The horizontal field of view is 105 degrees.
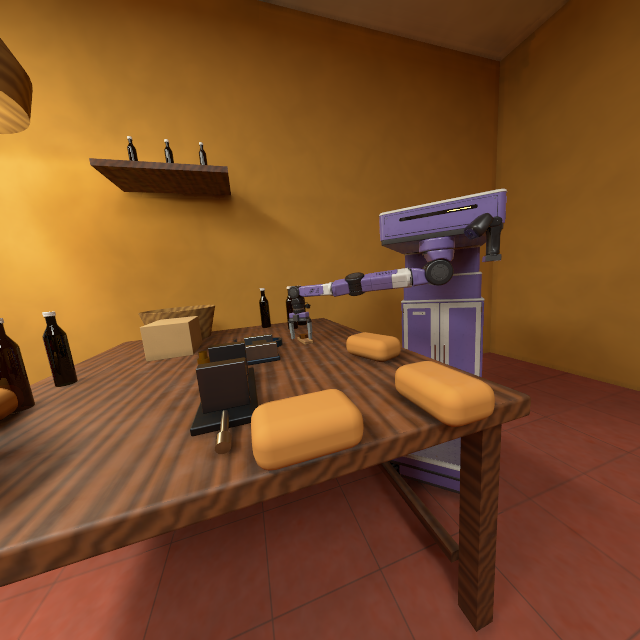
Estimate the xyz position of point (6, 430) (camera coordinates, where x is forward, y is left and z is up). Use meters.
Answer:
(0.661, 0.858, -0.302)

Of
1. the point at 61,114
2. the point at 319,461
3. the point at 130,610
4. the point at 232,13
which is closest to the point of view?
the point at 319,461

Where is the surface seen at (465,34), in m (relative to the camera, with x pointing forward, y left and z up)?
(2.453, -1.478, 2.900)

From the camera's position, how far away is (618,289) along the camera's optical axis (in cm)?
212.9

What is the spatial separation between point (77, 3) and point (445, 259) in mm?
3071

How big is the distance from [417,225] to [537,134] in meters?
2.832

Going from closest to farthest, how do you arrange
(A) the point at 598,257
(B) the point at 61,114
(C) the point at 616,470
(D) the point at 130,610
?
(D) the point at 130,610
(C) the point at 616,470
(B) the point at 61,114
(A) the point at 598,257

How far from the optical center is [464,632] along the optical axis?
77.0 centimetres

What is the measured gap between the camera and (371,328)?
2744 millimetres

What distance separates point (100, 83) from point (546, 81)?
4013 millimetres

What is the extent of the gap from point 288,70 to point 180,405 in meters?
2.874

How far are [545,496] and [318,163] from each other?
9.460 feet

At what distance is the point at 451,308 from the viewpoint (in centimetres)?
158.4

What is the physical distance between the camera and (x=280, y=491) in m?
0.451

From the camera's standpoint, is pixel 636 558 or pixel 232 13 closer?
pixel 636 558

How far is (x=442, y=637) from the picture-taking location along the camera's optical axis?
0.763 metres

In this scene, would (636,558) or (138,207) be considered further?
(138,207)

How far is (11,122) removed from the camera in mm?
1292

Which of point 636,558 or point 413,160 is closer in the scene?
point 636,558

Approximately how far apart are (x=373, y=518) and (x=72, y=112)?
10.769 feet

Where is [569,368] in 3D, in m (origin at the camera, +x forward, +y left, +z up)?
(2.525, -2.608, -0.507)

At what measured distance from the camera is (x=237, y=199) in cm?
216.8

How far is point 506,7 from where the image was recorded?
222.8 centimetres
